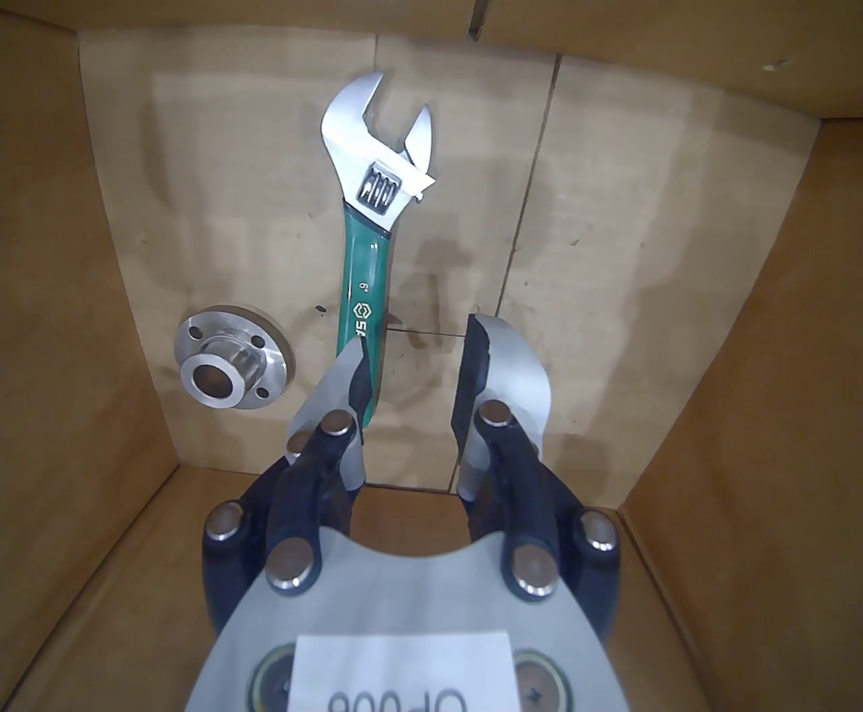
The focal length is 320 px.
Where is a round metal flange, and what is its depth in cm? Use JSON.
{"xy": [231, 369], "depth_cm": 14.3}
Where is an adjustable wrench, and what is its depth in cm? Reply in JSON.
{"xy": [367, 268], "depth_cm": 13.3}
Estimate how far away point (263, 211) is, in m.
0.13
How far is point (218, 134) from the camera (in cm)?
11.8
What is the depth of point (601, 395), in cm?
16.5
